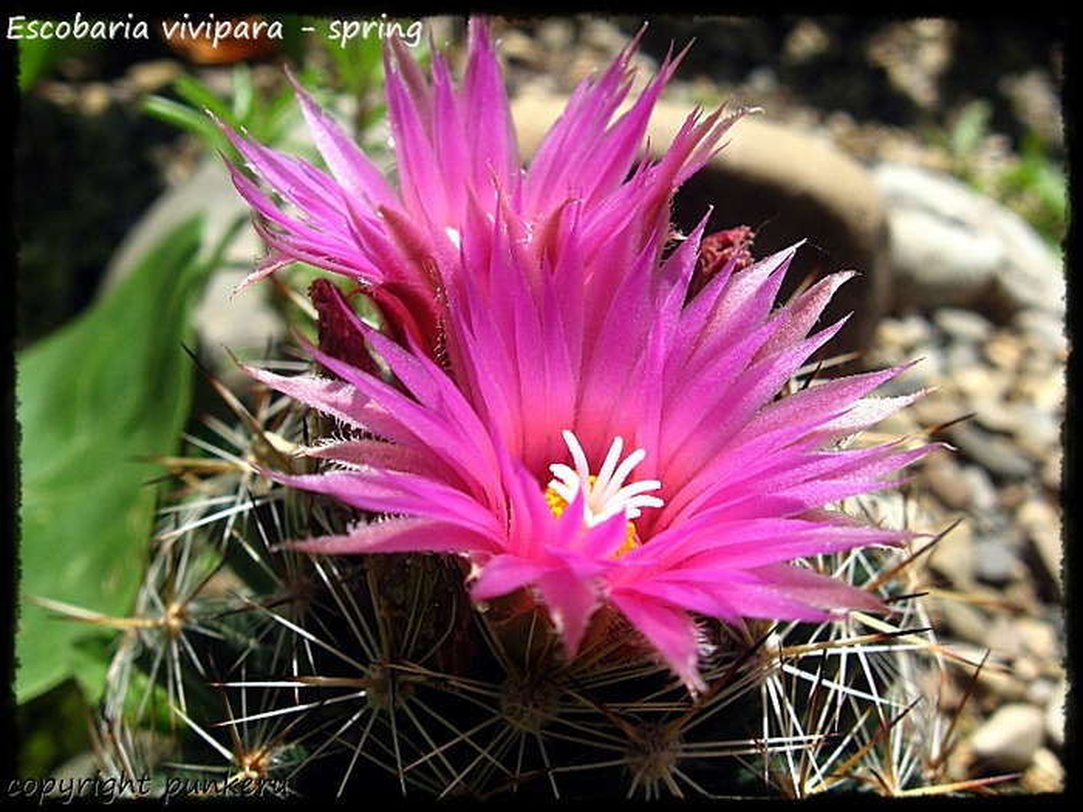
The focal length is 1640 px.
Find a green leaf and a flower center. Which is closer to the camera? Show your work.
Green leaf: at (99, 453), depth: about 16.6 cm
Flower center: at (602, 487), depth: about 10.2 cm
Comparison: 10.2 < 16.6
Closer to the camera: flower center
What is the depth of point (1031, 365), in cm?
22.5
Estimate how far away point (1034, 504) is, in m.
0.206
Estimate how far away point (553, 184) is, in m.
0.107
